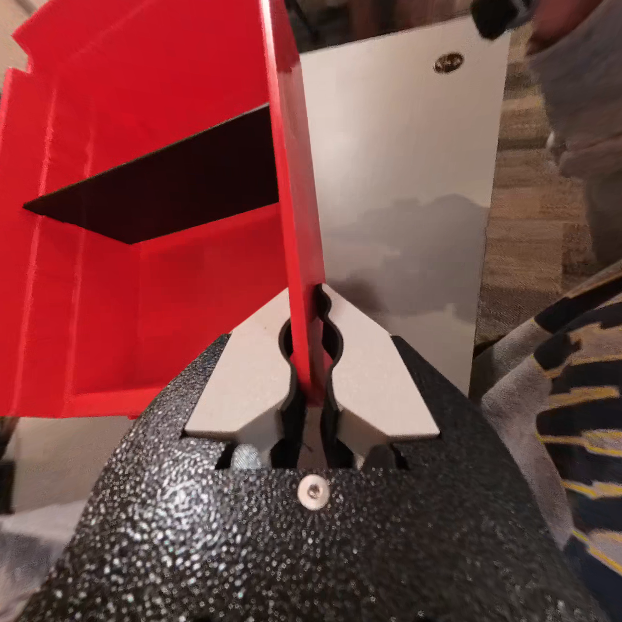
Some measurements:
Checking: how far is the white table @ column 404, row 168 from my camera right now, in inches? 12.1 in.
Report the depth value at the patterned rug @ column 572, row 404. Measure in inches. 6.8 in.
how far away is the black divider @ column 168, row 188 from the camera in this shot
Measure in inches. 7.1 in.
